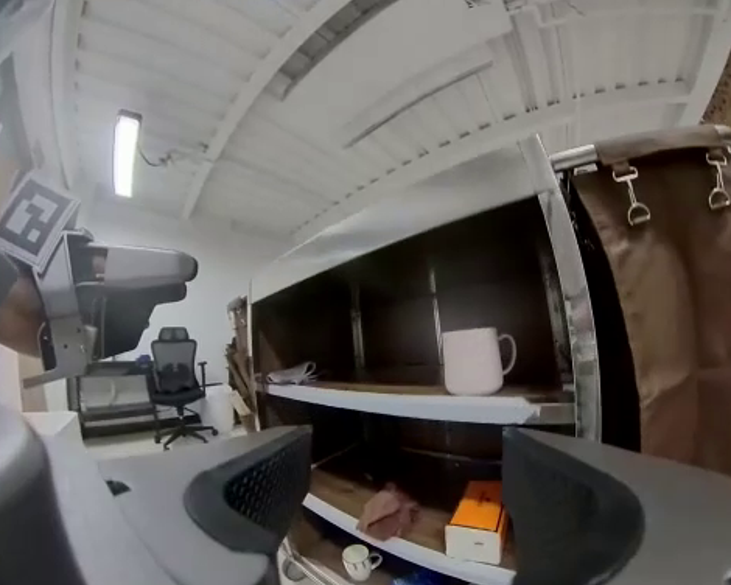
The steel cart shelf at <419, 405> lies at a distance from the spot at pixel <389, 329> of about 0.56 m.
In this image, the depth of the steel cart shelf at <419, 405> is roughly 0.30 m.
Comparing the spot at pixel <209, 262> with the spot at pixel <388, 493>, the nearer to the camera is the spot at pixel <388, 493>.
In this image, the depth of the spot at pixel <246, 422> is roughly 0.67 m.
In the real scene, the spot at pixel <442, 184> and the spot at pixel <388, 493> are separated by 0.61 m, point to point.
